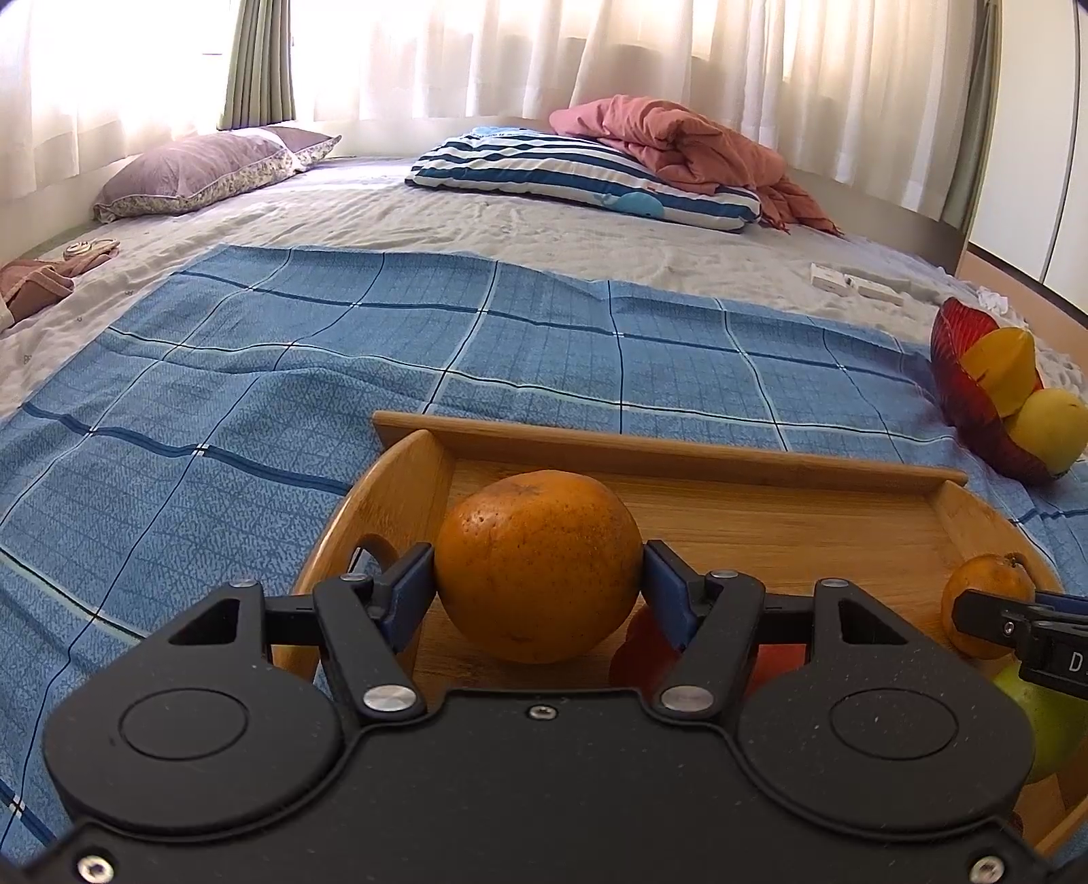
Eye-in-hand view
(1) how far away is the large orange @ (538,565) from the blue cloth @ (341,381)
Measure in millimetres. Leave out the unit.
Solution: 204
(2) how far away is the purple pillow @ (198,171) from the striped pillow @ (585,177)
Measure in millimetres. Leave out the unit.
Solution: 838
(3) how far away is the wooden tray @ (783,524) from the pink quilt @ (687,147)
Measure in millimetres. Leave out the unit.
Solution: 875
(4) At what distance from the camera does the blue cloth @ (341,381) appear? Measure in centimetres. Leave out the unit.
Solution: 28.1
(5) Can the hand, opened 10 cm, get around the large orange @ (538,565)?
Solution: Yes.
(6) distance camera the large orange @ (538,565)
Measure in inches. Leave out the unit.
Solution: 4.9
